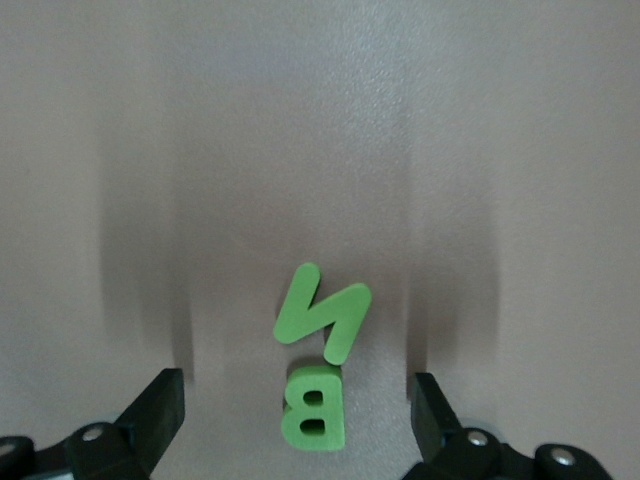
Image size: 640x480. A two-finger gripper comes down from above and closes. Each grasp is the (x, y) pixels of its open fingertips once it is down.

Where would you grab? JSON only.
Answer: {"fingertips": [[314, 461], [322, 242]]}

